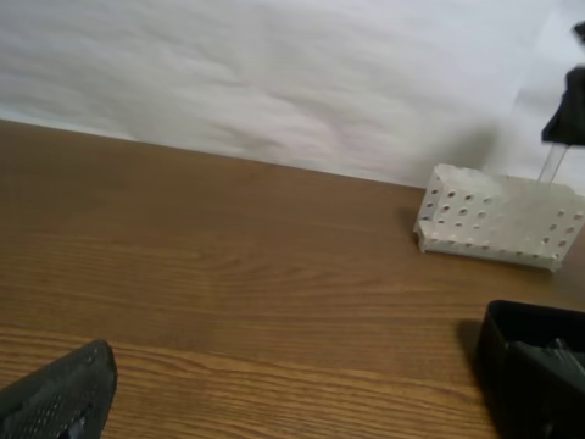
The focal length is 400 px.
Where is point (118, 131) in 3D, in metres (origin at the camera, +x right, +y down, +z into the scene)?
(-0.271, -0.138, 0.623)

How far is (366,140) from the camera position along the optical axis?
610mm

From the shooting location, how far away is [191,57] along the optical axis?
561 millimetres

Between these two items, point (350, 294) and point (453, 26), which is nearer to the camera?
point (350, 294)

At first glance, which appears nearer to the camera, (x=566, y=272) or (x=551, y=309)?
(x=551, y=309)

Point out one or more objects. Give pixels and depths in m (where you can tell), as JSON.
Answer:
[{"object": "tray", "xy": [496, 355], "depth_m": 0.311}, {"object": "rack", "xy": [502, 217], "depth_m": 0.458}, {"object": "clear test tube", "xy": [553, 165]}]

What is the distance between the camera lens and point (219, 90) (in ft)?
1.912

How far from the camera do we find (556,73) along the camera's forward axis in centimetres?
54.7

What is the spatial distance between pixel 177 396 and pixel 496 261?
0.401 metres

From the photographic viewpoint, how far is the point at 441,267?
0.455 meters

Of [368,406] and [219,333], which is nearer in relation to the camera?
[368,406]

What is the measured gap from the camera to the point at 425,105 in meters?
0.578

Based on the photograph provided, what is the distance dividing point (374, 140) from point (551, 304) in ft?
1.066

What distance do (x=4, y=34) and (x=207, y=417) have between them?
0.602 m

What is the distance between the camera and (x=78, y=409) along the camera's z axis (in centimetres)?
8.6

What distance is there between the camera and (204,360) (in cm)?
30.3

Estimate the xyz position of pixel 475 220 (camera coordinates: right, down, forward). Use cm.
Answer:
(21.9, 0.1, 46.3)

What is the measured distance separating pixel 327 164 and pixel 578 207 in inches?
13.48
